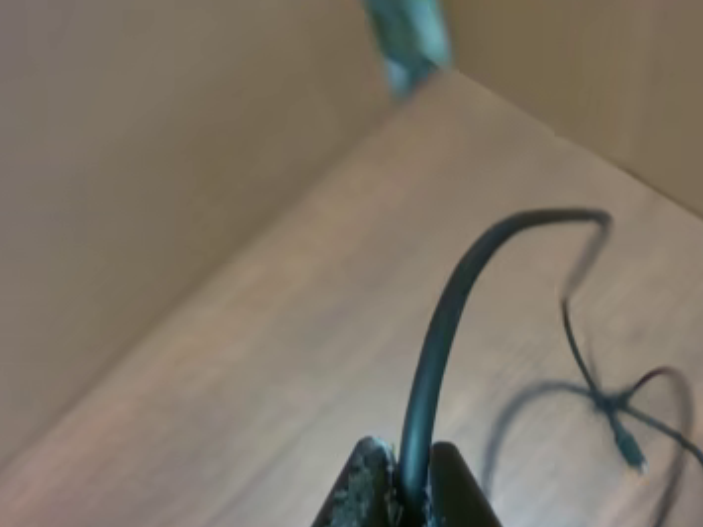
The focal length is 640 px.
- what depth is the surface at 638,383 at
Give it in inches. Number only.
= 18.2
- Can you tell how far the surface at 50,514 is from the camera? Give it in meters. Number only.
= 0.556
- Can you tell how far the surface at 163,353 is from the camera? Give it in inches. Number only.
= 23.3
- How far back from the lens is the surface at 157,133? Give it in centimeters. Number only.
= 48.5
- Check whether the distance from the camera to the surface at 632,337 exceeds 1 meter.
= Nope.
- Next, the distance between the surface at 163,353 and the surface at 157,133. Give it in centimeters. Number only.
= 20.6
